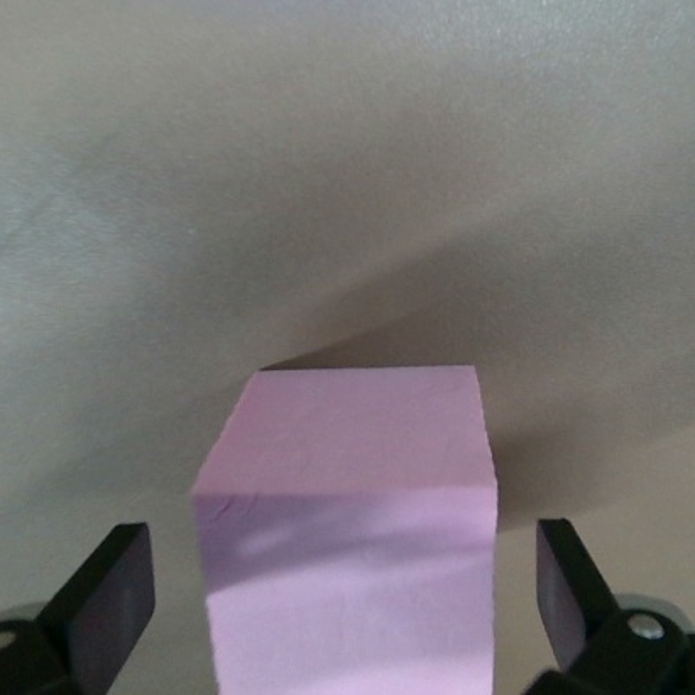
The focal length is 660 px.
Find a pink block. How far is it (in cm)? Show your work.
Position in the image: (345, 492)
Edges: (198, 530), (494, 530)
Span in the image = 494 - 198 = 296 px
Actual span ≈ 5.9 cm
Depth = focal length · actual span / span in the image = 660 · 5.9 / 296 = 13.2 cm
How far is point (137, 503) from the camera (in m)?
0.203
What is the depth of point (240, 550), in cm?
13.2
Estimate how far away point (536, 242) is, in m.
0.173
